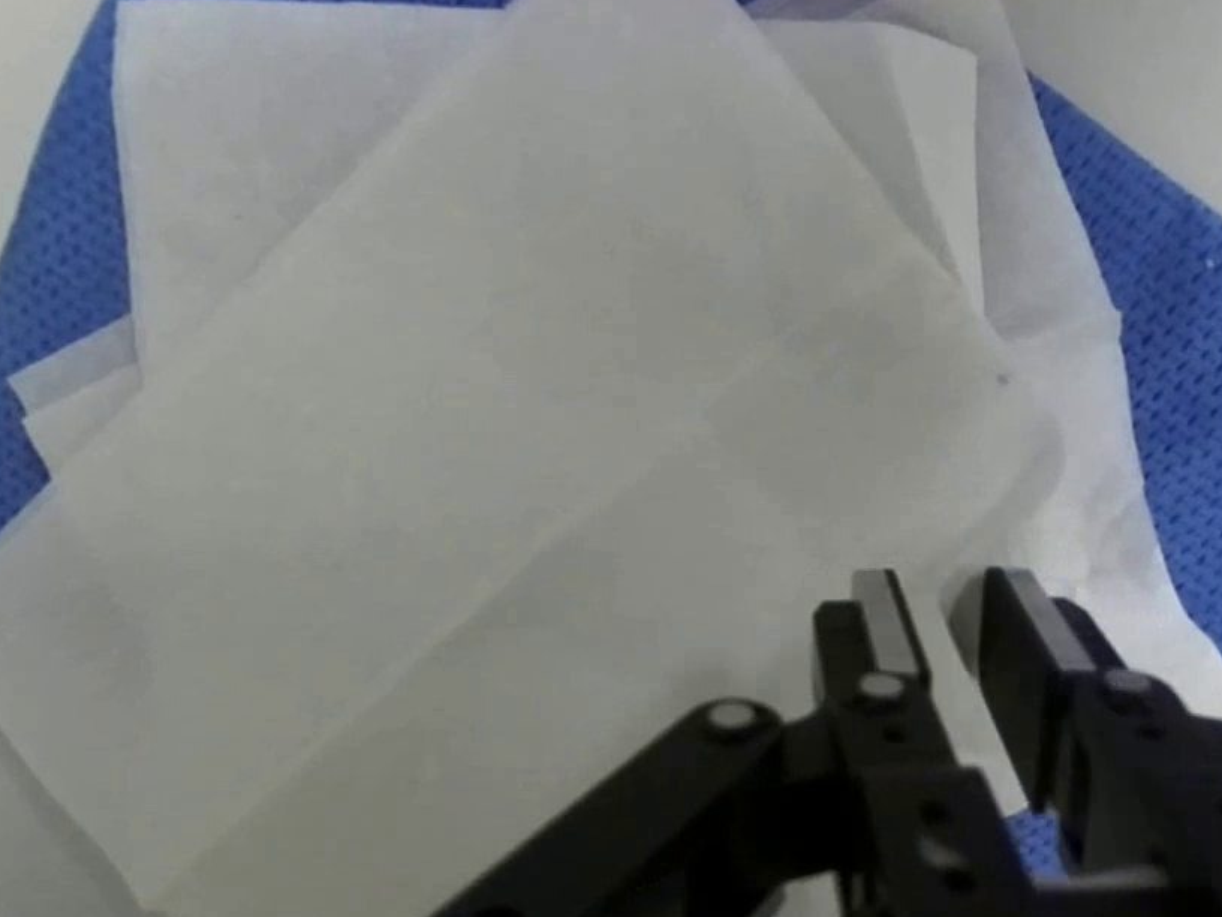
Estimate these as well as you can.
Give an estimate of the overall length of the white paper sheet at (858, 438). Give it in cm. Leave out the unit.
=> 20.7
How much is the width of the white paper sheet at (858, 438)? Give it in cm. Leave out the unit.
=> 11.3
